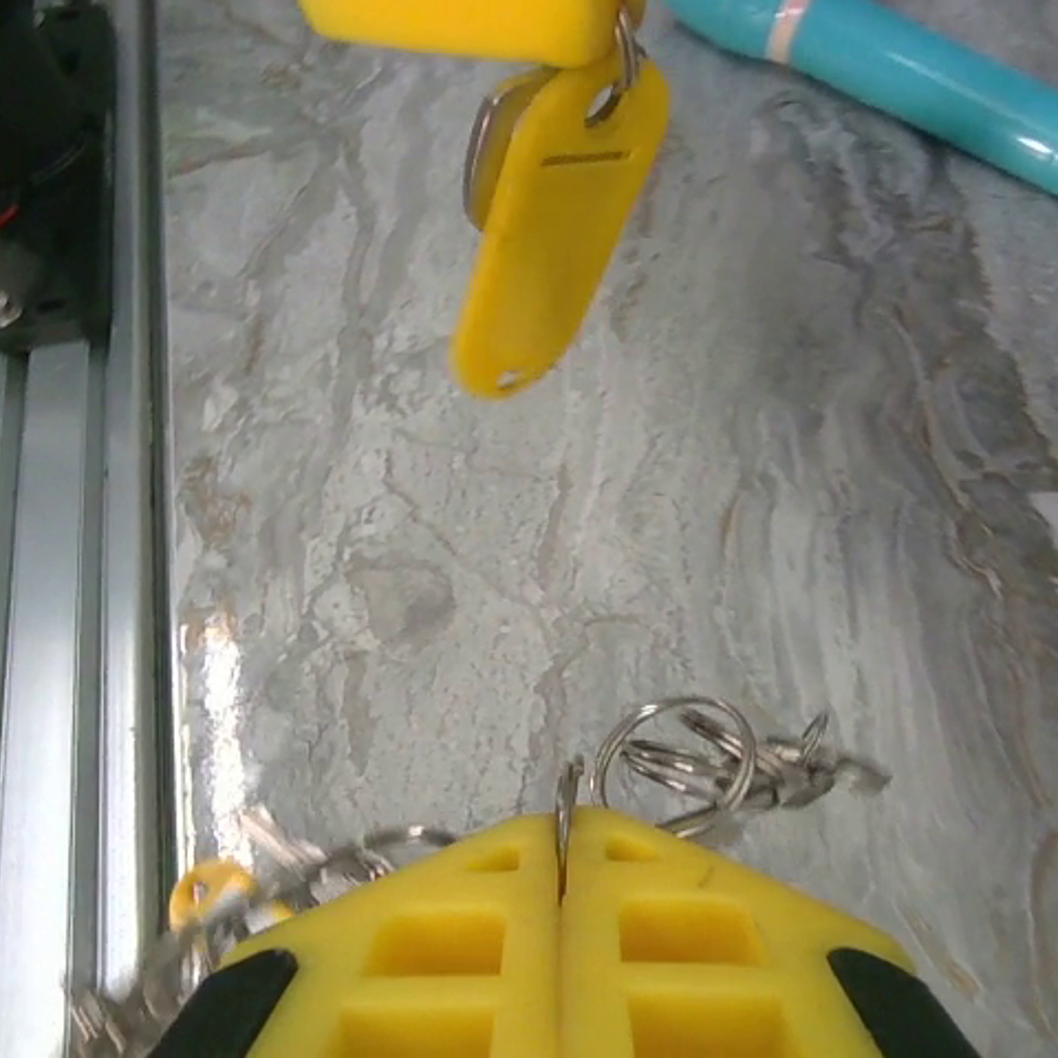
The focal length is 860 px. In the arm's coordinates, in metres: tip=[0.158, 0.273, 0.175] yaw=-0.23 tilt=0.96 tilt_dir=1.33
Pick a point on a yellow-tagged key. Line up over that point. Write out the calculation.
Yellow-tagged key: at (545, 199)
Where the gripper would land: (548, 955)
Error right in the picture ≈ -0.002 m
Error up in the picture ≈ 0.065 m
Picture right, in the arm's axes = (cos(yaw), sin(yaw)) = (cos(-0.23), sin(-0.23)) = (0.974, -0.228)
Picture up, in the arm's axes = (-sin(yaw), cos(yaw)) = (0.228, 0.974)
Move = error right × picture right + error up × picture up = -0.002 × (0.974, -0.228) + 0.065 × (0.228, 0.974) = (0.013, 0.064) m
Goal = tip + move = (0.158, 0.273) + (0.013, 0.064) = (0.171, 0.337) m
Distance to move = √(0.013² + 0.064²) = 0.065 m
Already lined up (within 0.02 m)? 0.065 ≥ 0.02, so no
